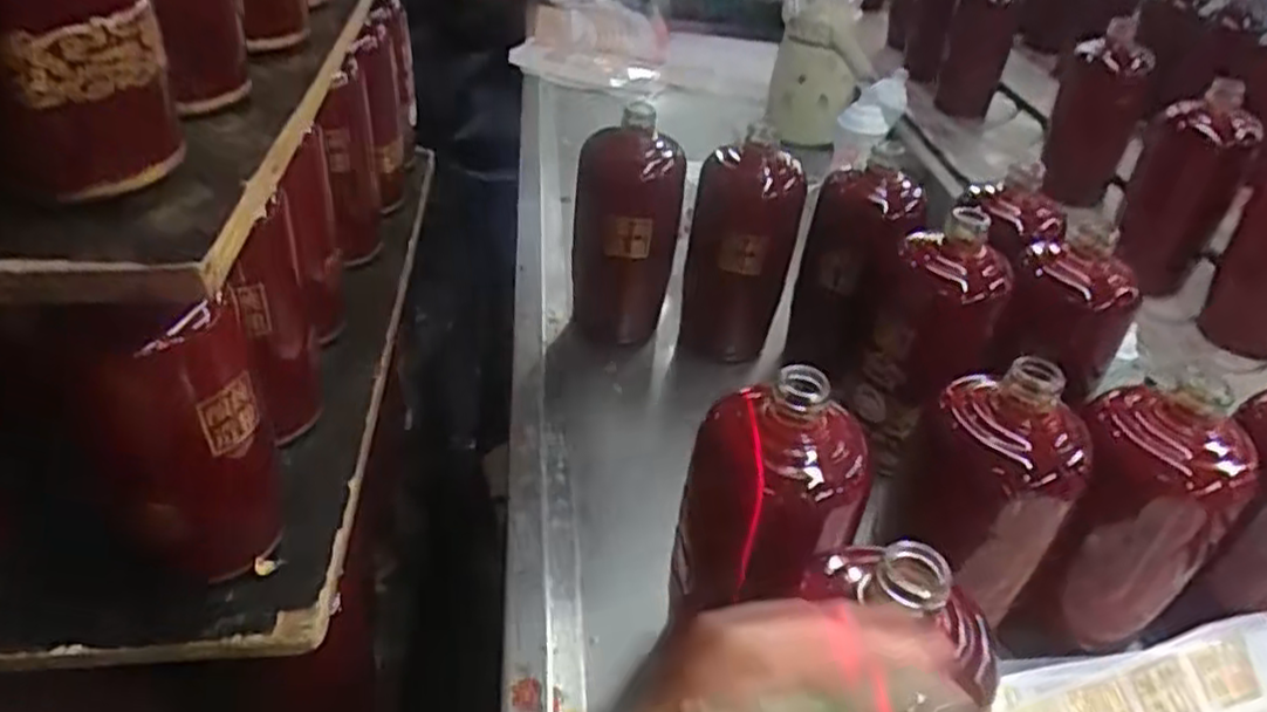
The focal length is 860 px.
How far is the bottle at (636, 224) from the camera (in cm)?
69.5
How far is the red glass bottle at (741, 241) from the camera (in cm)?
69.2
